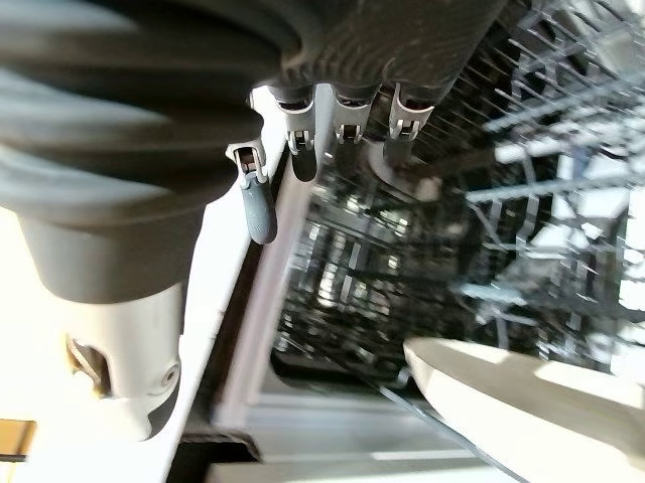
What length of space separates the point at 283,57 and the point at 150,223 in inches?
1.58

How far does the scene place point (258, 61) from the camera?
5.5cm

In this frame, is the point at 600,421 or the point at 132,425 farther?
the point at 600,421

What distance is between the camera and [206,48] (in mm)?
48

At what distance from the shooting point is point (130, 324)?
75 mm

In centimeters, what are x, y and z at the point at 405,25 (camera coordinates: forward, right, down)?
(6.1, 1.9, -4.5)

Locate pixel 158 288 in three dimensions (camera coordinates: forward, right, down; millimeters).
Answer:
(73, -34, 7)

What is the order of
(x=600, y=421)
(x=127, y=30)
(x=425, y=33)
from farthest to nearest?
(x=600, y=421)
(x=425, y=33)
(x=127, y=30)

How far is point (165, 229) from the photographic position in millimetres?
63

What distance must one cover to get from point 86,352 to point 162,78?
0.222ft

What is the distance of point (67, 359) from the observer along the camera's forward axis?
88 mm

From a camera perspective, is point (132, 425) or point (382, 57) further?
point (132, 425)

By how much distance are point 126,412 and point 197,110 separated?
0.087m

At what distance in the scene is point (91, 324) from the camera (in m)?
0.073

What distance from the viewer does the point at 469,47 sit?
0.071m

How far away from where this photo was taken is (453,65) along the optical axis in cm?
7.2

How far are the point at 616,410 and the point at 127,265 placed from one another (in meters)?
0.224

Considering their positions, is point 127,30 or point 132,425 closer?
point 127,30

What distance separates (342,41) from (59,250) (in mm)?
68

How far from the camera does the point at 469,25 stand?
6.5cm

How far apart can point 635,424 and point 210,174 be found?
211 millimetres

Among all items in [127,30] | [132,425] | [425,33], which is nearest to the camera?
[127,30]

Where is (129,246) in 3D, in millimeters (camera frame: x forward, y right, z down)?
(62, -34, -2)
